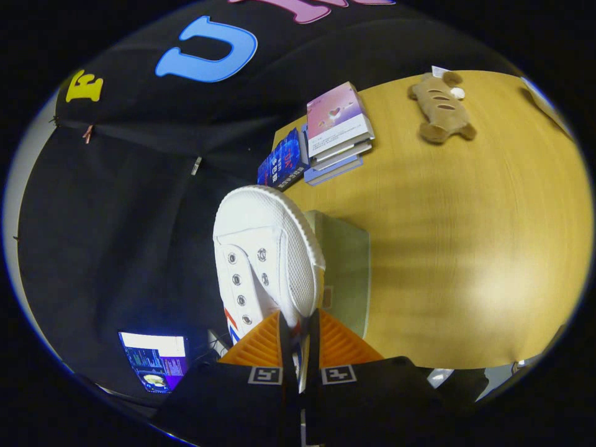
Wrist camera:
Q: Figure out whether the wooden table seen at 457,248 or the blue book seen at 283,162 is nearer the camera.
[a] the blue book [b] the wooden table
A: [b] the wooden table
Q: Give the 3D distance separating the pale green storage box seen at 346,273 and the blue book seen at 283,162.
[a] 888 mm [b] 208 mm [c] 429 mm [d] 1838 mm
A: [c] 429 mm
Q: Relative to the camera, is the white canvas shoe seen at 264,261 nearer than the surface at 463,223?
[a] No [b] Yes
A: [b] Yes
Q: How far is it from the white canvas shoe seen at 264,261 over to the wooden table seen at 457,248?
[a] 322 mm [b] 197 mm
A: [a] 322 mm
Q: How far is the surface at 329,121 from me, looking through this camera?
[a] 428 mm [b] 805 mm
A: [a] 428 mm
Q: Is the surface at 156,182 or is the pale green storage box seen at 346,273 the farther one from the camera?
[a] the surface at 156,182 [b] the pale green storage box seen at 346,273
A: [a] the surface at 156,182
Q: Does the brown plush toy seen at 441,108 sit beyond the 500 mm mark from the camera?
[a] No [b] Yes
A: [a] No
